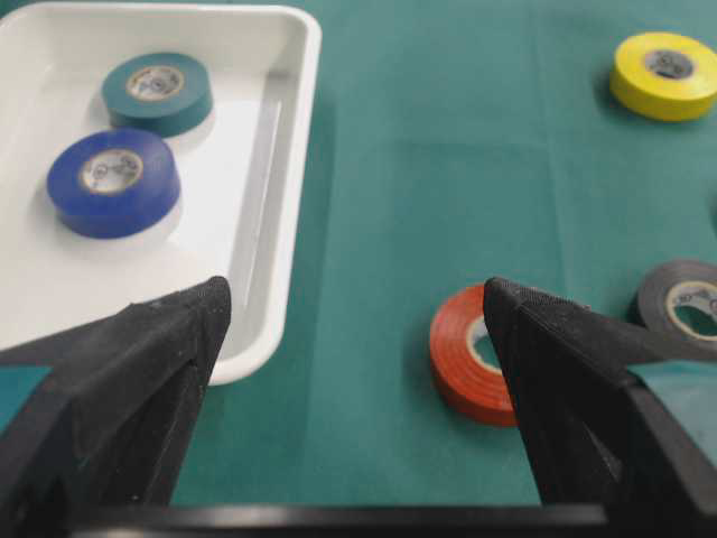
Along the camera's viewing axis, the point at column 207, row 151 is 46.8 cm out.
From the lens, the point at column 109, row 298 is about 39.7 cm away.
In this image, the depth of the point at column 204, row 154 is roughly 46.7 cm.
